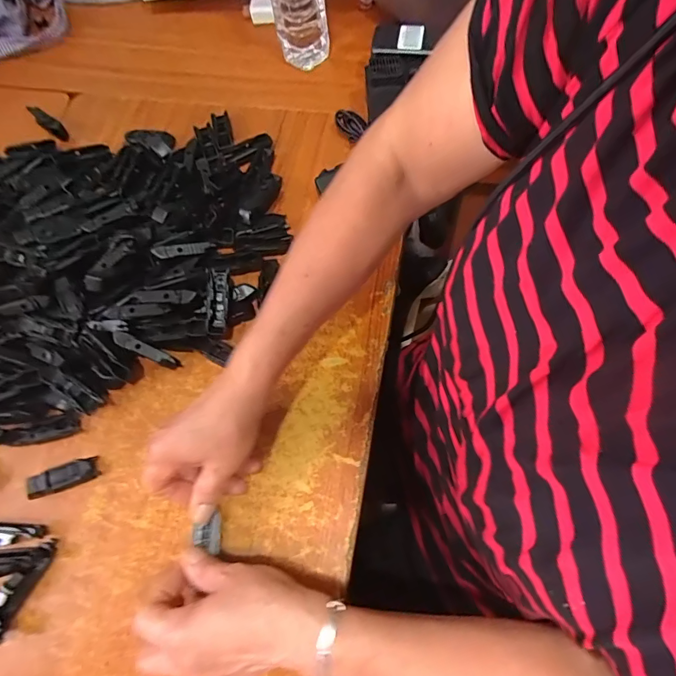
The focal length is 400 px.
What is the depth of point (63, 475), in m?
0.372
